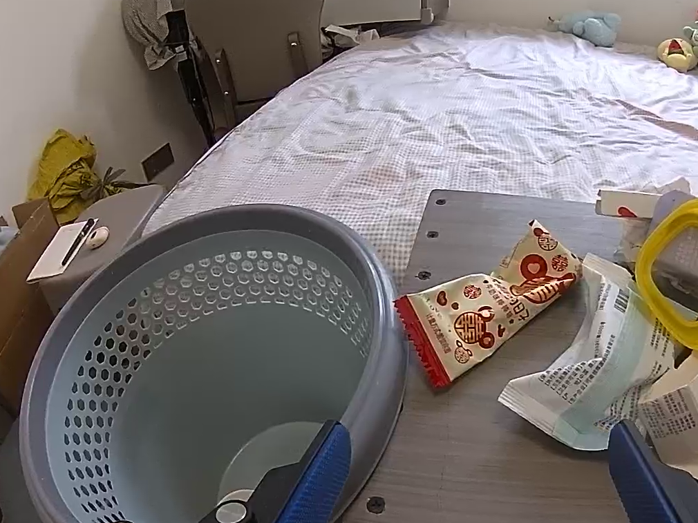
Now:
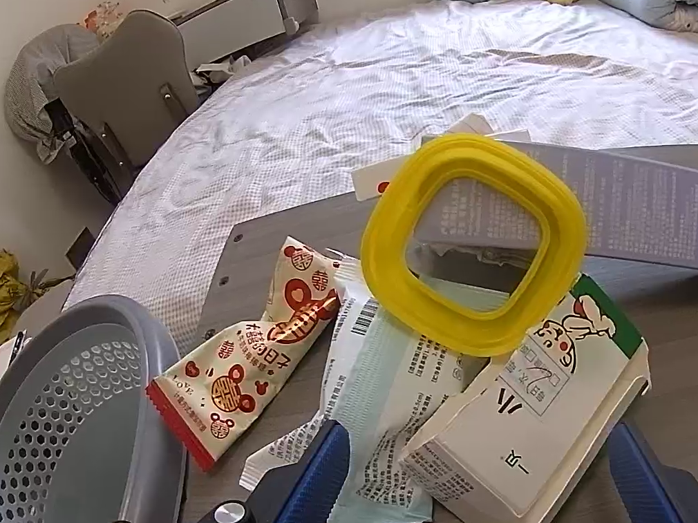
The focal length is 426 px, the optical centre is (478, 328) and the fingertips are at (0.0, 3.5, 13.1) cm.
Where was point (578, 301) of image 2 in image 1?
out of view
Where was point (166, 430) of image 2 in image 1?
[404, 344]
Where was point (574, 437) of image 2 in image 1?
out of view
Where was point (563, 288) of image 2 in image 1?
out of view
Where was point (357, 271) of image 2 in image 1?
[605, 266]
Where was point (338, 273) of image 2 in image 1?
[587, 263]
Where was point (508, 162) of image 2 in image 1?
out of view
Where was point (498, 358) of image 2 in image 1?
out of view
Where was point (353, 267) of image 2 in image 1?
[597, 261]
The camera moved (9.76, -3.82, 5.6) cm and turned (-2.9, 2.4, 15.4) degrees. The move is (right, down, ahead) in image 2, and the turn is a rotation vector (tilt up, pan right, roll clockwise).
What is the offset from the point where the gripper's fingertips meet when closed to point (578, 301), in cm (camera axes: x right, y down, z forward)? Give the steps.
In image 1: out of view, so can't triangulate
Depth by eye ≈ 14.2 cm
Right of the camera = (x - centre x) × depth / focal length = (578 - 478) × 14.2 / 426 = 3.3 cm
Down from the camera = (y - centre y) × depth / focal length = (301 - 328) × 14.2 / 426 = -0.9 cm
From the fingertips = (right, down, depth) - fingertips = (3.3, -0.9, 14.2) - (0.0, 3.5, 13.1) = (3.3, -4.4, 1.1) cm
Between the fingers? no
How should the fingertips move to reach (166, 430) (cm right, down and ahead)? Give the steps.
In image 1: (404, 344)
Lens distortion: too large to triangulate
Depth by eye ≈ 15.1 cm
Right of the camera ≈ -14.2 cm
Down from the camera ≈ 4.6 cm
From the fingertips = (right, down, depth) - fingertips = (-14.2, 4.6, 15.1) - (0.0, 3.5, 13.1) = (-14.2, 1.1, 2.0) cm
Between the fingers? no
